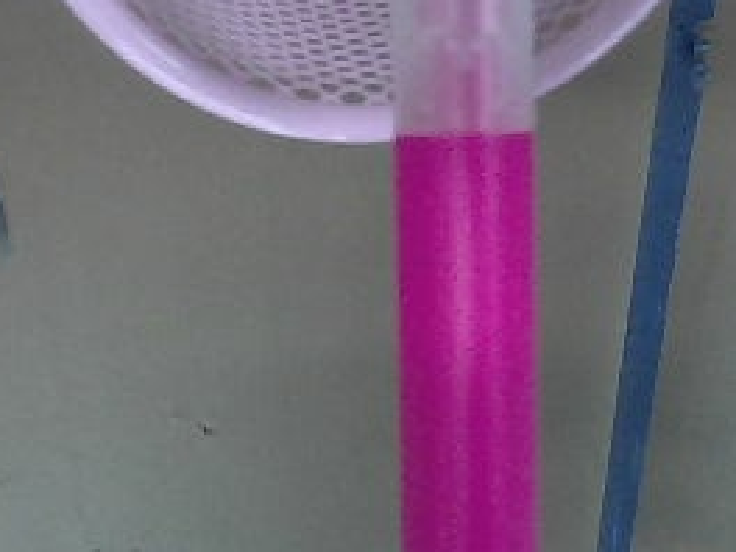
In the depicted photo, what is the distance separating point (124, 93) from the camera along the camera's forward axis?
0.263 m

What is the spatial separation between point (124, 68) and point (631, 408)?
0.514 feet

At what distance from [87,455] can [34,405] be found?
0.020m

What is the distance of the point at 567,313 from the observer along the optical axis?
12.32 inches

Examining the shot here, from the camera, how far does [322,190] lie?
0.929 feet

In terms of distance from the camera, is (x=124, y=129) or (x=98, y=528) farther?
(x=98, y=528)

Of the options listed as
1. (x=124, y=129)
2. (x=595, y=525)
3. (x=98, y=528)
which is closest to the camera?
(x=124, y=129)

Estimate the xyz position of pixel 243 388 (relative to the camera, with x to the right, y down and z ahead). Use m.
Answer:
(-0.029, 0.027, 0.308)

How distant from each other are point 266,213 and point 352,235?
2.1cm

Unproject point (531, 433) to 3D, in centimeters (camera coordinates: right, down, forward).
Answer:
(1.8, 1.8, 14.4)

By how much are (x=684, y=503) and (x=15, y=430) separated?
17.8 centimetres

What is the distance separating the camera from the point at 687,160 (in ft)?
0.968

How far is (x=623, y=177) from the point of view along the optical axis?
0.294 metres

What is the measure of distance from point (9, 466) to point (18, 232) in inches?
2.54

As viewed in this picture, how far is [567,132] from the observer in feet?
0.937

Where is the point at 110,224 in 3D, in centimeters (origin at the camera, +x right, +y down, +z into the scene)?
(-5.5, -1.1, 27.9)

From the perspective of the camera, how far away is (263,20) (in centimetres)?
18.6

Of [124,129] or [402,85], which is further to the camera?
[124,129]

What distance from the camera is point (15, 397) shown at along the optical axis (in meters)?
0.299

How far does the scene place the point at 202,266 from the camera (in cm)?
28.8

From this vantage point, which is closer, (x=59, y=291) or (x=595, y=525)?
(x=59, y=291)

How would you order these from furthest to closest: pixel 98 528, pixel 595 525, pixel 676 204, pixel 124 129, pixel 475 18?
pixel 595 525
pixel 98 528
pixel 676 204
pixel 124 129
pixel 475 18
